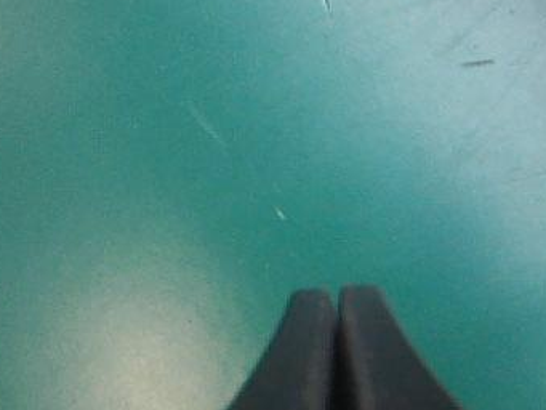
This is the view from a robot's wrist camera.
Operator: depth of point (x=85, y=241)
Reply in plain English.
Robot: The distance between the lens and point (x=85, y=241) is 259 mm.
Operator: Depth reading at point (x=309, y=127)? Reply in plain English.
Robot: Relative to the camera, point (x=309, y=127) sits at a depth of 244 mm.
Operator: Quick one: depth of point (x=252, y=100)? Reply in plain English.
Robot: Along the camera's viewing axis, point (x=252, y=100) is 247 mm out.
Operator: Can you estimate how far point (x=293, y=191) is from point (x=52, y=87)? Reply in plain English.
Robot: The real-world distance between point (x=52, y=87) and point (x=293, y=191) is approximately 87 mm.
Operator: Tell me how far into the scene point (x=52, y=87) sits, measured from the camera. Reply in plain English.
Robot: Point (x=52, y=87) appears at a camera distance of 261 mm.
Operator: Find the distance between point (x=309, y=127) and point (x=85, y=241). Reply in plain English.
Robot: Point (x=309, y=127) and point (x=85, y=241) sit about 80 mm from each other.
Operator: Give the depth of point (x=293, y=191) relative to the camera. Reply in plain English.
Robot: In camera coordinates, point (x=293, y=191) has a depth of 245 mm.
